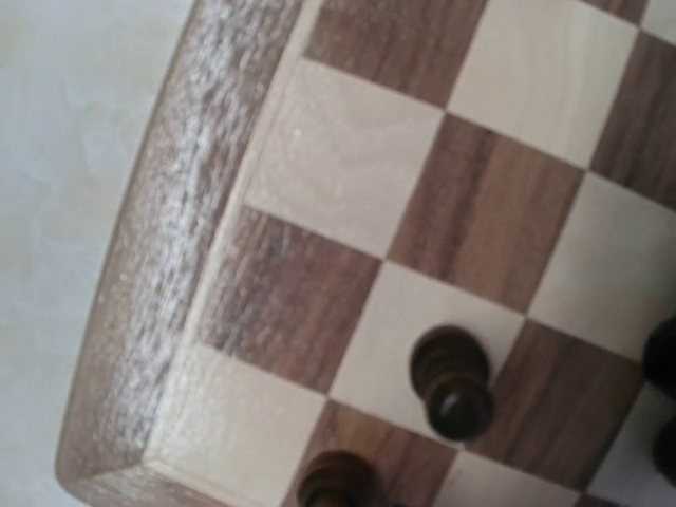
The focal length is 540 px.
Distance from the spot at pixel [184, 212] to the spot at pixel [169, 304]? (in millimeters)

19 millimeters

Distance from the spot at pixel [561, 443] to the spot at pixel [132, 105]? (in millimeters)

128 millimeters

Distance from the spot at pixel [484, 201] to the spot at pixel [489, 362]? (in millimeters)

32 millimeters

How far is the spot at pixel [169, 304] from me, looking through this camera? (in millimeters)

109 millimeters

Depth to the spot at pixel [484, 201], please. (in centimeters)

10.0 centimeters

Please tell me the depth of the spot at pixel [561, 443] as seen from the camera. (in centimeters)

10.3 centimeters

